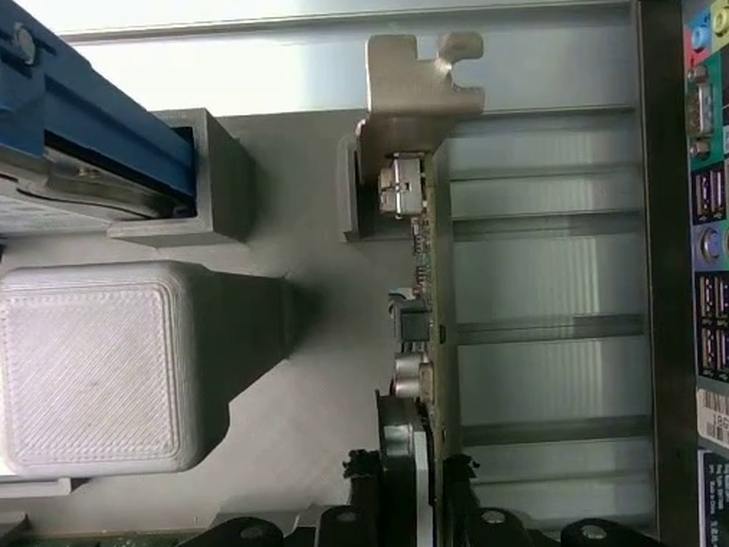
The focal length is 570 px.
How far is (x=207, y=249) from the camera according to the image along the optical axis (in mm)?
216

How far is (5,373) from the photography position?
0.245 ft

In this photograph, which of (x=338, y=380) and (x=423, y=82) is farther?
(x=338, y=380)

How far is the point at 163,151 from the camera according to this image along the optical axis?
0.156m

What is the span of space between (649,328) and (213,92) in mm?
186

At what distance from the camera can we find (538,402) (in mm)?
216

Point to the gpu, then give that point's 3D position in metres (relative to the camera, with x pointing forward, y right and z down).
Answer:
[423, 373], at (0.149, 0.016, 0.027)

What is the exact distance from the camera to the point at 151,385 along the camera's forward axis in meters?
0.074

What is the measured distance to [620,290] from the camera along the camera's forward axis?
21.4 cm

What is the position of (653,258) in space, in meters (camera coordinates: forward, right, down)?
(0.200, 0.103, -0.005)

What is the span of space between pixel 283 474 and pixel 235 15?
0.581ft

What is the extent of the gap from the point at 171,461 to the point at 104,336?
0.062ft

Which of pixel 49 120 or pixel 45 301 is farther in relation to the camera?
pixel 49 120

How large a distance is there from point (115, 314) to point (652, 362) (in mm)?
189

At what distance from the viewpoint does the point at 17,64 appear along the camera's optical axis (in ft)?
0.297

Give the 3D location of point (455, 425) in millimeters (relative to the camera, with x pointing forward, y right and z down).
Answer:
(210, 34, 57)

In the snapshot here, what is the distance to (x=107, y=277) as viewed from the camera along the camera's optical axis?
0.246 feet

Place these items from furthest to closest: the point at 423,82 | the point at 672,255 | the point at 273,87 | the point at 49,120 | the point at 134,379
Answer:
the point at 273,87, the point at 672,255, the point at 423,82, the point at 49,120, the point at 134,379
